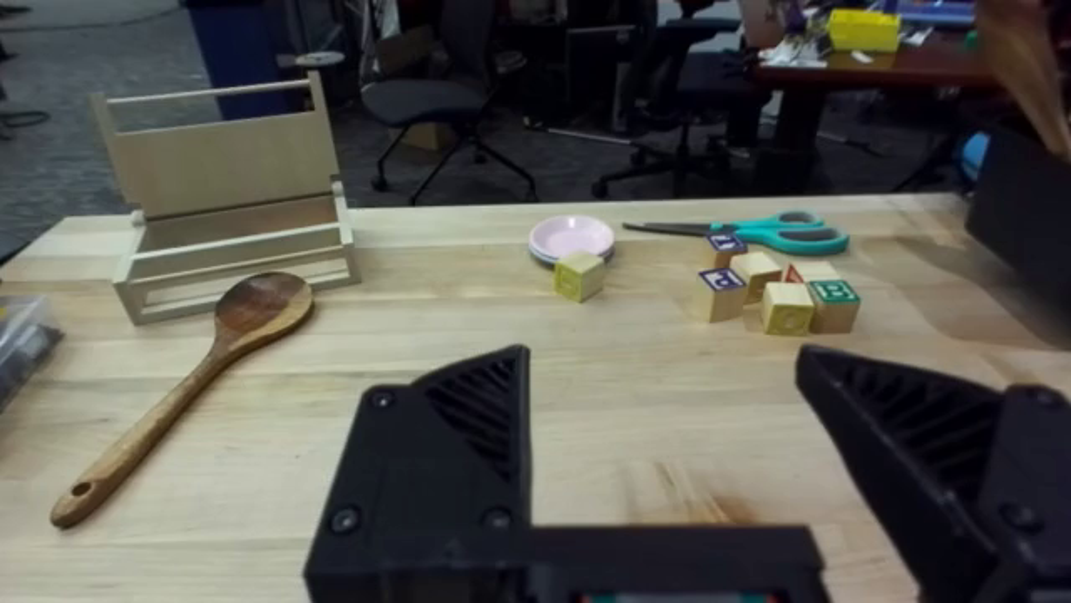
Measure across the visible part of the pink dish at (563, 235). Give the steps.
Physical size ≈ 7.9 cm
Edge pixels: (529, 237), (613, 237)
Size in pixels = 613 - 529 = 84 px
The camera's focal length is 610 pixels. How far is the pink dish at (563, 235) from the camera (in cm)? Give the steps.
Depth = focal length * physical size / size in pixels = 610 * 7.9 / 84 = 57.4 cm
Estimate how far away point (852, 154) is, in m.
2.95
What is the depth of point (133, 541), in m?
0.34
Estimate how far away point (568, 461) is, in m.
0.38
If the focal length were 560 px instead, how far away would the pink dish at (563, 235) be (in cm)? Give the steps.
Depth = focal length * physical size / size in pixels = 560 * 7.9 / 84 = 52.7 cm
